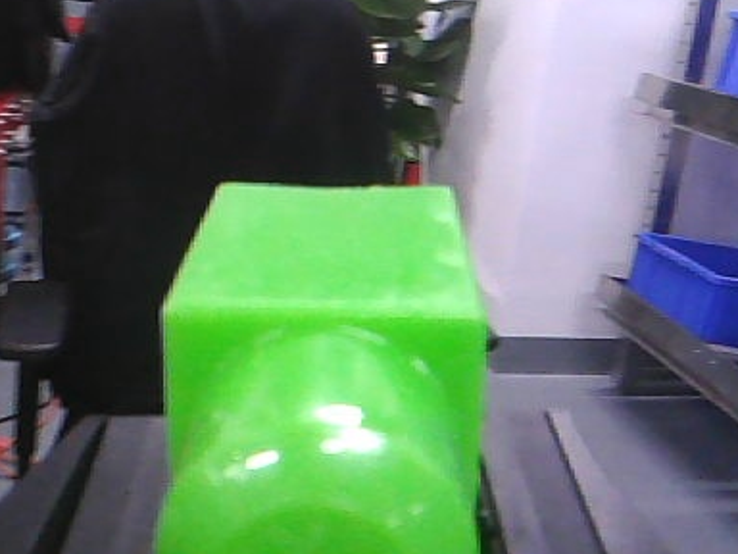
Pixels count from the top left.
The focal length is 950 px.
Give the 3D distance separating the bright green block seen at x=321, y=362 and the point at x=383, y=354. Approximately 6mm
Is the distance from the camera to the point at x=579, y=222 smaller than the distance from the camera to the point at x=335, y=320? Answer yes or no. No
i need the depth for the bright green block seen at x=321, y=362 Approximately 85mm
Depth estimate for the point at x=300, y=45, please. Approximately 1451mm
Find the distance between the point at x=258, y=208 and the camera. Approximately 111mm
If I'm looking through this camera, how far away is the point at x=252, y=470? Approximately 78mm
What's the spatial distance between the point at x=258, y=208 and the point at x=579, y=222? Approximately 2534mm
